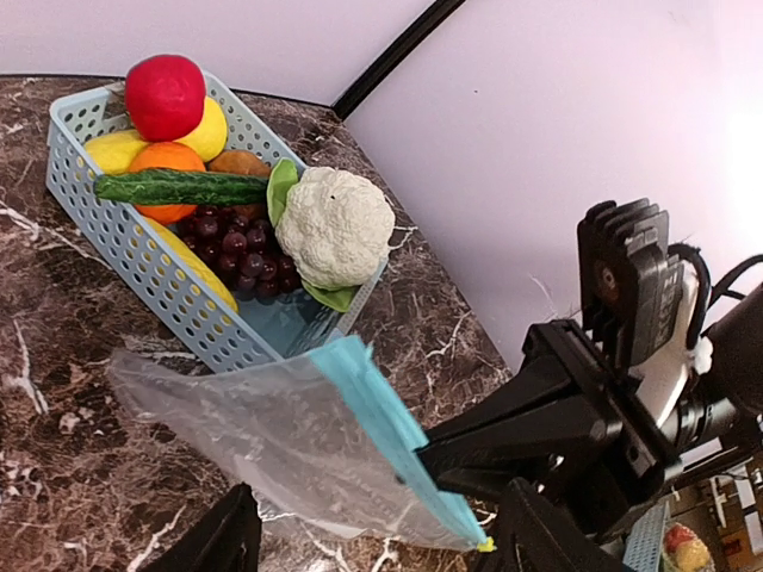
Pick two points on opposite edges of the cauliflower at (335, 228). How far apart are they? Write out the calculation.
Real size ≈ 10.3 cm
Opposite edges: (316, 285), (354, 175)
Size in pixels = √((354 - 316)² + (285 - 175)²) = 116 px
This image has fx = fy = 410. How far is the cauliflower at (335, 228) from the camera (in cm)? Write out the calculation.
Depth = focal length × real size / size in pixels = 410 × 10.3 / 116 = 36.4 cm
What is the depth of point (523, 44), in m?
0.606
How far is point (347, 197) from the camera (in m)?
0.338
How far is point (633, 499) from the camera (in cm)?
12.8
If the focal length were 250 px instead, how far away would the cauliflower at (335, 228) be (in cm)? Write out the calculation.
Depth = focal length × real size / size in pixels = 250 × 10.3 / 116 = 22.2 cm
